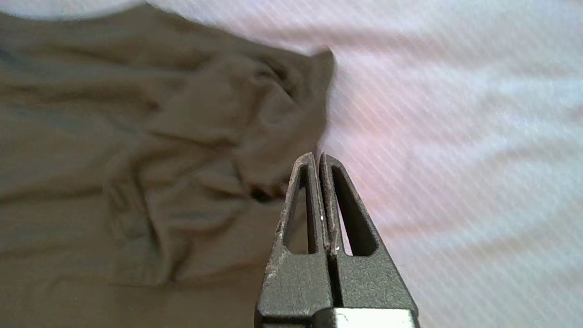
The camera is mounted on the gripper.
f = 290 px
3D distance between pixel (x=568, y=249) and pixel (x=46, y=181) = 382 mm
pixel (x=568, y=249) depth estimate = 198 mm
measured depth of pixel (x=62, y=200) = 224 mm
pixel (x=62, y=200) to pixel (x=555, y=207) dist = 363 mm
